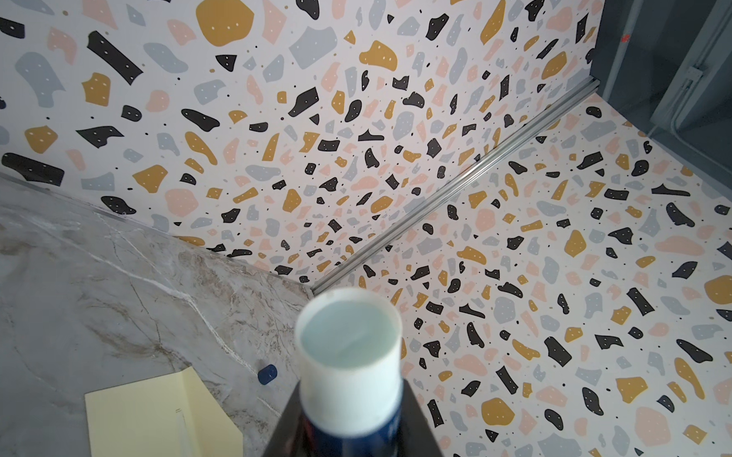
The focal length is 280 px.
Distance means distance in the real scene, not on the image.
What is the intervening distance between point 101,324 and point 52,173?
22.1 cm

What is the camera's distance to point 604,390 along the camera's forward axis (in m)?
0.575

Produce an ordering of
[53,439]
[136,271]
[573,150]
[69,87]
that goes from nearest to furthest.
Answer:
[53,439]
[69,87]
[136,271]
[573,150]

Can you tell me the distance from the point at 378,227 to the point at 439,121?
31.7cm

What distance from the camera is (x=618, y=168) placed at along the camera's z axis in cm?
70.0

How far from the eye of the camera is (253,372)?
0.488 m

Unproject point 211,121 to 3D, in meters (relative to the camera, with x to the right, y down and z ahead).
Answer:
(-0.240, -0.154, 0.428)

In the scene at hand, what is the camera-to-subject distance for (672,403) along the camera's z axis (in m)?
0.534

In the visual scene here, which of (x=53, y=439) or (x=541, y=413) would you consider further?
(x=541, y=413)

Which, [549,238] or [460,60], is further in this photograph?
[549,238]

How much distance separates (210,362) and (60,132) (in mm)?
360

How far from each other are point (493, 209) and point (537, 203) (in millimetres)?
102

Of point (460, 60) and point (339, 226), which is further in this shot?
point (339, 226)

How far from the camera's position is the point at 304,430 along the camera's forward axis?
7.2 cm

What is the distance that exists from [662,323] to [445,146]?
0.562 metres

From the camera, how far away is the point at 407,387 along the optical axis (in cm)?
8.7

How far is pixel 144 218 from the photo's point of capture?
488mm

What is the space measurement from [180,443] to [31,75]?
1.443 ft

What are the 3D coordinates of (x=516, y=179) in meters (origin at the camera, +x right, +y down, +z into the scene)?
(0.406, -0.121, 0.776)

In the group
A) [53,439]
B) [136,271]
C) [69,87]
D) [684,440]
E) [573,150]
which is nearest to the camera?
[53,439]

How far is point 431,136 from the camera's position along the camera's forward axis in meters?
0.664

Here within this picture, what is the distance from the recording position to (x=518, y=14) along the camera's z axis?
0.542m

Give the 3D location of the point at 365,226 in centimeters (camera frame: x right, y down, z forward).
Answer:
(-0.3, -0.3, 79.6)
